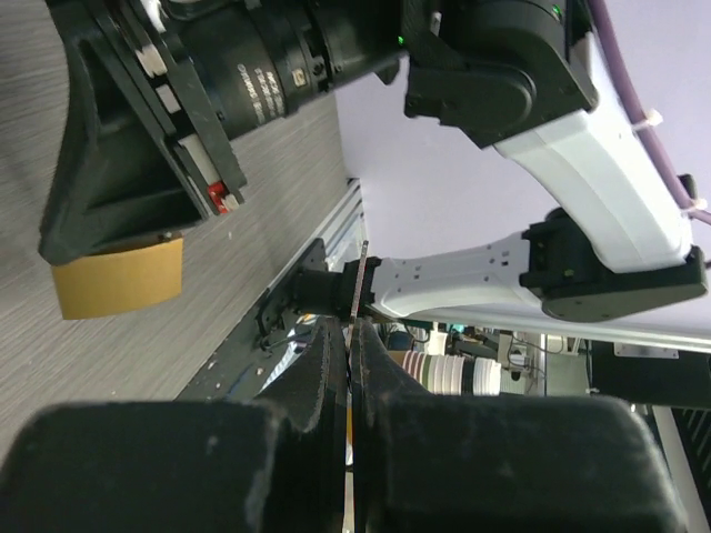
From the camera, how far is pixel [666, 344]? Give it in cm. Return JSON. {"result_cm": 81.0}
Does the camera see pixel [366, 338] from a shorter distance than pixel [606, 374]? Return JSON. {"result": true}
Next, the distance between pixel [458, 93] and pixel [570, 199]. Give it in cm. Return JSON. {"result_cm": 14.9}
Depth of pixel [458, 93] from the viewer? Give it in cm. Return JSON. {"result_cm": 20.5}
i need the depth for pixel [570, 199]
Give it in cm. Return JSON. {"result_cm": 30.8}
distance pixel [606, 374] and pixel [480, 311]
Give it in cm. Return JSON. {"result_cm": 34.5}
what is distance between pixel [666, 344] and pixel [23, 157]
Give it in cm. Return JSON. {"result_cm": 98.0}
